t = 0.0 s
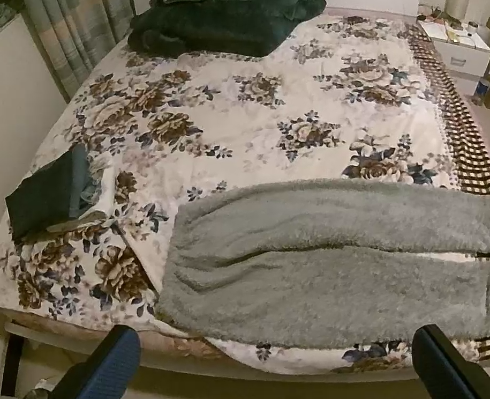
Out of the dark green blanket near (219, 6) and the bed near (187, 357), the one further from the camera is the dark green blanket.
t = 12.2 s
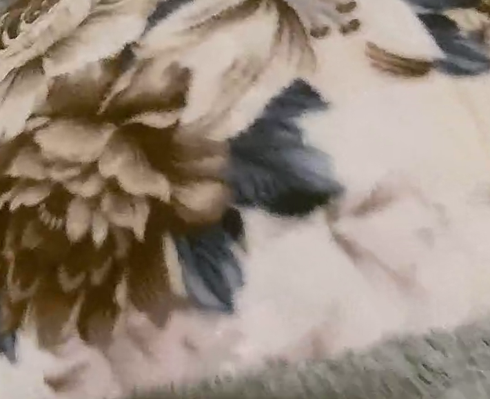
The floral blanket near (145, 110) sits 19.7 cm from the camera.
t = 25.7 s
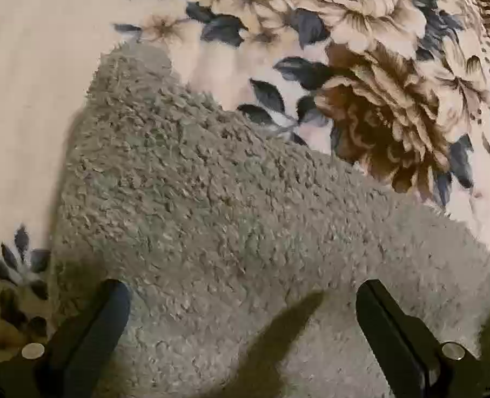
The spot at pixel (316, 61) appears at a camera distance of 24.8 cm.
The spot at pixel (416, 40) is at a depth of 29.9 cm.
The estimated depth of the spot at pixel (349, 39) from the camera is 26.5 cm.
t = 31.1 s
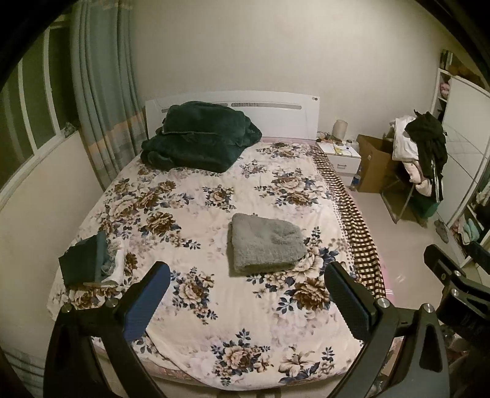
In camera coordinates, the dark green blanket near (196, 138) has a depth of 132.1 cm.
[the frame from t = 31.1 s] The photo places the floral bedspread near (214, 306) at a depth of 63.9 cm.
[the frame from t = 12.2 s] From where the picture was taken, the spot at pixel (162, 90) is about 19.9 cm away.
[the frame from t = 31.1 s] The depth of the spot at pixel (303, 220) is 95.8 cm.
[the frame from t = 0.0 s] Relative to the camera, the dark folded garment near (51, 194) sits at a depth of 91.3 cm.
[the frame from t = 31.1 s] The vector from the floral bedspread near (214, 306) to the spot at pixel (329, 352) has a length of 48.8 cm.
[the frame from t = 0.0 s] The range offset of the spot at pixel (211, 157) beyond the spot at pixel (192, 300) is 26.5 cm.
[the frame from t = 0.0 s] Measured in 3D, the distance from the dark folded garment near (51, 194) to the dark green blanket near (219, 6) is 113.5 cm.
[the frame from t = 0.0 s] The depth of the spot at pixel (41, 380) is 110.9 cm.
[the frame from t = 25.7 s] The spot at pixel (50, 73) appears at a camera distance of 18.3 cm.
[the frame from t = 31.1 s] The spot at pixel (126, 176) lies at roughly 126.3 cm from the camera.
